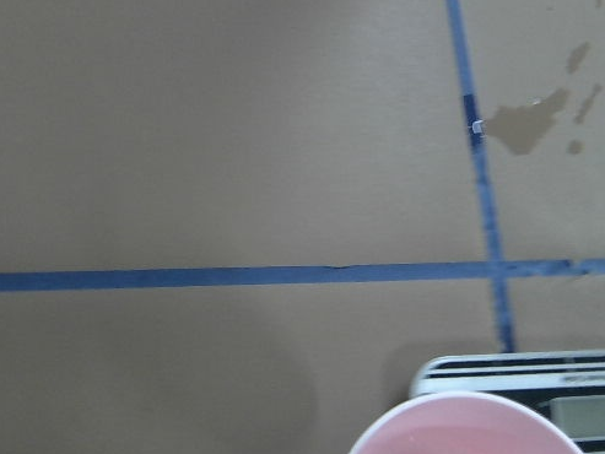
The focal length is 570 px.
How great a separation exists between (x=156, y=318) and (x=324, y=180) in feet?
0.410

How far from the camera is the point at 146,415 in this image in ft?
0.948

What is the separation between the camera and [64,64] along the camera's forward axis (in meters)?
0.335

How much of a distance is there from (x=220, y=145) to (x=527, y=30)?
231 mm

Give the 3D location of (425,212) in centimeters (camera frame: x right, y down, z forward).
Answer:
(7.4, -0.9, 34.7)

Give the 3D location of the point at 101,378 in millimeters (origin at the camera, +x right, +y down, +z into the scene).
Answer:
(-103, 78, 291)

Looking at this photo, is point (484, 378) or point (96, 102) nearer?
point (484, 378)

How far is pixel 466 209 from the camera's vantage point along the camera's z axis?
1.156ft

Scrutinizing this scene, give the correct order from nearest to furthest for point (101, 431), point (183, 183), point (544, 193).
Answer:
1. point (101, 431)
2. point (183, 183)
3. point (544, 193)

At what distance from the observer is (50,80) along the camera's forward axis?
33.1 cm

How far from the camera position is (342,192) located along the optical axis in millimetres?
342

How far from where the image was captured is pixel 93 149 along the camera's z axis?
32.4 centimetres

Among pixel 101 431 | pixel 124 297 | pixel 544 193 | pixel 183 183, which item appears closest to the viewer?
pixel 101 431

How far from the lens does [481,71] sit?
1.257 ft

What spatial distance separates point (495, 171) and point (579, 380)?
5.22 inches

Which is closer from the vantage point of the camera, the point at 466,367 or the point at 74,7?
the point at 466,367

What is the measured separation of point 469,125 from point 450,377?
16.2cm

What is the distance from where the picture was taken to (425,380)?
29.9cm

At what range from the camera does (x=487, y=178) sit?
0.361 meters

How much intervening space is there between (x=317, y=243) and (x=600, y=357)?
0.168 metres

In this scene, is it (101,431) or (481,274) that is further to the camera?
(481,274)

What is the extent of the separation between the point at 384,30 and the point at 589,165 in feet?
0.527

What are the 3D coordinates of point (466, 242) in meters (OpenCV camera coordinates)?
(0.099, 0.009, 0.346)
